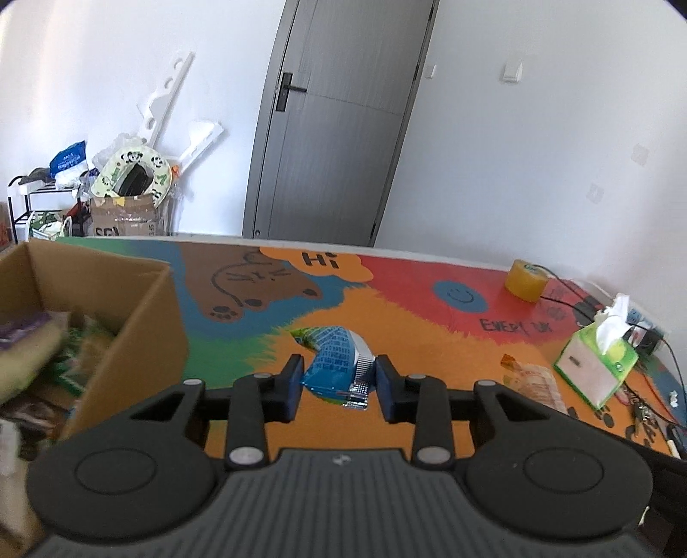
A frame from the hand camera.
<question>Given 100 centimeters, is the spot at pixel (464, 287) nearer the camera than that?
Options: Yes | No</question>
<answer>Yes</answer>
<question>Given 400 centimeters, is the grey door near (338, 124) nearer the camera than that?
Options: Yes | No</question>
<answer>Yes</answer>
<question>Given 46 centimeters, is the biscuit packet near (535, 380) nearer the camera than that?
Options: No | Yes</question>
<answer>Yes</answer>
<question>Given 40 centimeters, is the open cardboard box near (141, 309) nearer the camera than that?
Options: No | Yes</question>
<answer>Yes</answer>
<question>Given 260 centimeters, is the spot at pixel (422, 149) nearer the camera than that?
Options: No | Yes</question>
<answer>Yes</answer>
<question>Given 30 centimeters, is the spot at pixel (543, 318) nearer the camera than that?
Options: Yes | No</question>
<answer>No</answer>
